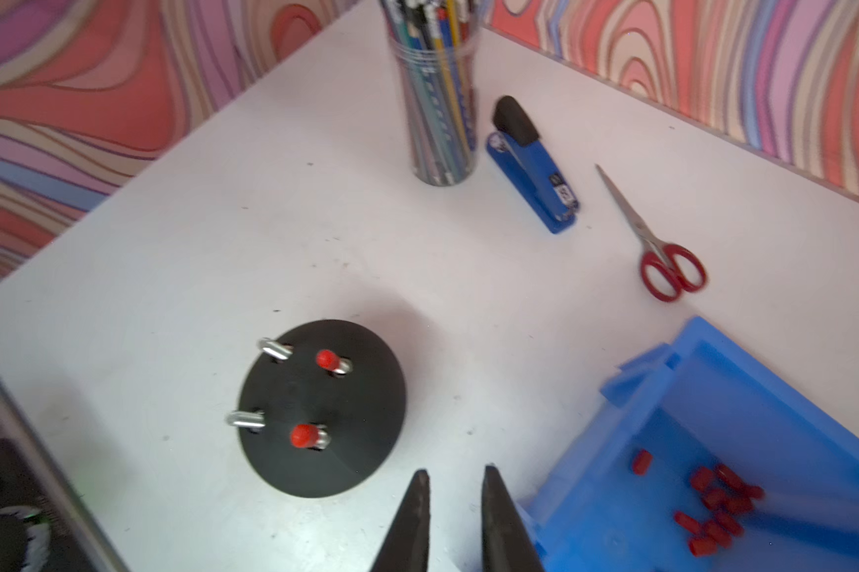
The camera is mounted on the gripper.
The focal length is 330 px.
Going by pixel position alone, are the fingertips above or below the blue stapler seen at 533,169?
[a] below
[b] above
a
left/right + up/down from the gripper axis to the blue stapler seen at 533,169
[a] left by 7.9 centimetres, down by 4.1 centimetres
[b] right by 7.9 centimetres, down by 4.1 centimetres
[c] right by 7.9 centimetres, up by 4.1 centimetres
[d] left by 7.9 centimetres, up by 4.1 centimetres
c
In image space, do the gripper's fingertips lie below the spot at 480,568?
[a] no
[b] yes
a
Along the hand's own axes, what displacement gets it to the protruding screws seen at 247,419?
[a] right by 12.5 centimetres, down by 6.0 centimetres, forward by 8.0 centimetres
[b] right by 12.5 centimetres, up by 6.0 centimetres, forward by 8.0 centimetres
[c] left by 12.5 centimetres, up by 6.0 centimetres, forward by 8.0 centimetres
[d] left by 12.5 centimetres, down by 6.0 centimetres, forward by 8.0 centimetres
d
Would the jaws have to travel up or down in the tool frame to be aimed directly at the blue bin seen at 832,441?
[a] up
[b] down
b
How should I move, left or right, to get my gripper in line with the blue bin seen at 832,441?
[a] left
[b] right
b
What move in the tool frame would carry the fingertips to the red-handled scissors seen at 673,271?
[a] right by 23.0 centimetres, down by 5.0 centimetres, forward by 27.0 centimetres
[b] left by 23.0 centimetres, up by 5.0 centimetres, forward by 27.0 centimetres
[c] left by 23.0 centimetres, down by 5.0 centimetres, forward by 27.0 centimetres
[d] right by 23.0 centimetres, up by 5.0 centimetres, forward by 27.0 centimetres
a
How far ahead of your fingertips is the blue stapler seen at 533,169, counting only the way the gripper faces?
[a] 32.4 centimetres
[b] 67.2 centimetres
a
